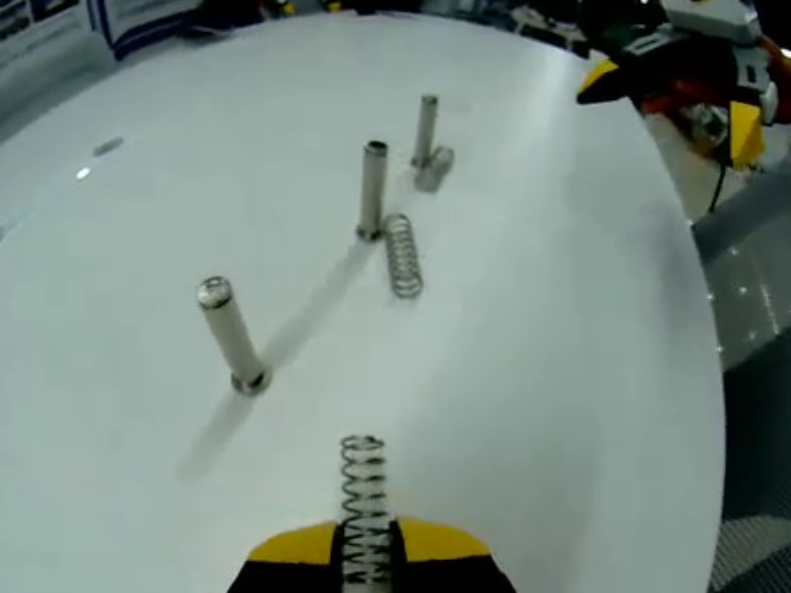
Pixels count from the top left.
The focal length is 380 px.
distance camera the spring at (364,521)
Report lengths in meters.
0.127 meters
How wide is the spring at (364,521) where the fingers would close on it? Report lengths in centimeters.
1.6 centimeters
